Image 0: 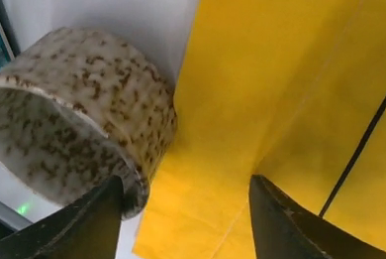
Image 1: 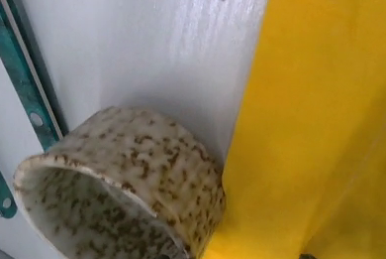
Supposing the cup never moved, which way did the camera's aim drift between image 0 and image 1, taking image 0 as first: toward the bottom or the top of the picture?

the top

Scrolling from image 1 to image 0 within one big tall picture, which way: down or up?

down

